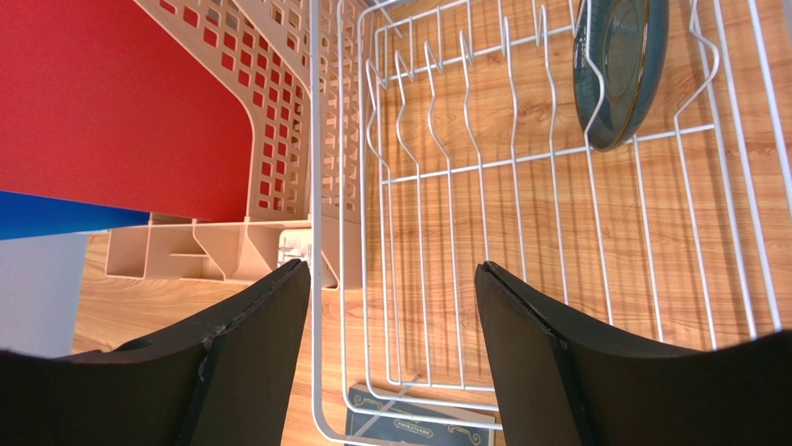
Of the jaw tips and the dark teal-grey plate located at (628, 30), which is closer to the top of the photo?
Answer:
The dark teal-grey plate located at (628, 30)
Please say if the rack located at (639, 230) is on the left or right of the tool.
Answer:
Right
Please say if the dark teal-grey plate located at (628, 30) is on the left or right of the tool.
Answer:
Right
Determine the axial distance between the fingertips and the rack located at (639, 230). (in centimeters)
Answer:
Around 11.4 cm
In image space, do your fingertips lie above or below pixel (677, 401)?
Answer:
Above
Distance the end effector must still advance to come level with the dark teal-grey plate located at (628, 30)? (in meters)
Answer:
Around 0.160 m
